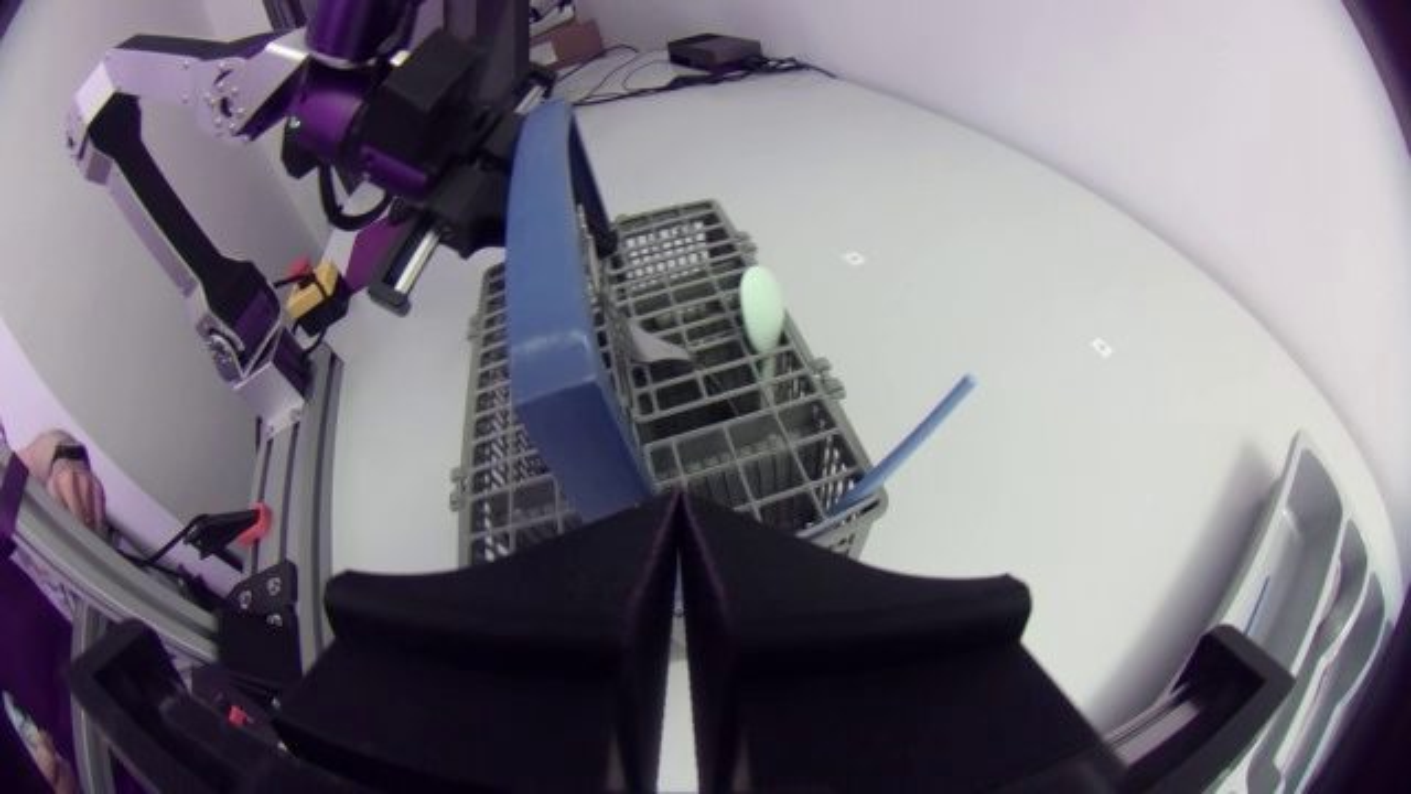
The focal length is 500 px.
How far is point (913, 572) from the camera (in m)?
0.236
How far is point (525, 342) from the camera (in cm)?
8.0
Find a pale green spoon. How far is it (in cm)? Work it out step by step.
Pixel: (759, 298)
Edge pixels: (757, 265), (770, 377)
Apparent size = sqrt((770 - 757)^2 + (377 - 265)^2) = 113 px
True size: about 4.3 cm
Distance = focal length * true size / apparent size = 500 * 4.3 / 113 = 19.0 cm
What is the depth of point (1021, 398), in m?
0.291
